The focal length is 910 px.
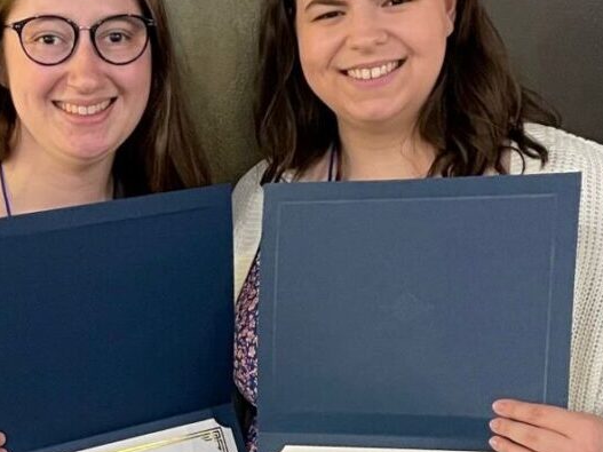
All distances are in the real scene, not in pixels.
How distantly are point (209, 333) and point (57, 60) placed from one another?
16.2 inches

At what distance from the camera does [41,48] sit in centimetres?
116

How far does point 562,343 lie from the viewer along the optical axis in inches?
37.1

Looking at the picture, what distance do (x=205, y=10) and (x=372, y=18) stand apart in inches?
20.2

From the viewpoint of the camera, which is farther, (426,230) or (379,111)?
(379,111)

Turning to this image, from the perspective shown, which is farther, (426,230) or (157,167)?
(157,167)

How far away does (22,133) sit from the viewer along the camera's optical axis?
50.2 inches

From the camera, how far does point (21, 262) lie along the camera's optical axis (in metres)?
0.94

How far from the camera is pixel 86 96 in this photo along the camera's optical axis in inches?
45.7

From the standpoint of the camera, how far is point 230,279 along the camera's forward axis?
1061 millimetres

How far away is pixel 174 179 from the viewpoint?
1.38 meters

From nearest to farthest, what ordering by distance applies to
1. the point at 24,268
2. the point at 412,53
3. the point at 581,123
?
1. the point at 24,268
2. the point at 412,53
3. the point at 581,123

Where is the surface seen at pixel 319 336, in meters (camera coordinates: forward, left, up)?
(0.98, -0.02, -0.12)

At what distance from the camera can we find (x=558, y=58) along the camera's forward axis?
5.39 feet

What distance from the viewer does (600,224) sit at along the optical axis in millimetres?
1167

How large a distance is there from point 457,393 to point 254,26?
0.90m

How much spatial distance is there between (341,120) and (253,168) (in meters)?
0.21

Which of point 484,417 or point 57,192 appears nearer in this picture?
point 484,417

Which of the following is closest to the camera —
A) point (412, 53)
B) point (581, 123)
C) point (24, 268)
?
point (24, 268)

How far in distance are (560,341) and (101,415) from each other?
0.50m

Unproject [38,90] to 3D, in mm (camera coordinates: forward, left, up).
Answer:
(1161, 343, 176)

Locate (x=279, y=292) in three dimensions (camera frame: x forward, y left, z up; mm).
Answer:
(990, 24, -72)

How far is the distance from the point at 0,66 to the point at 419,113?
594 millimetres
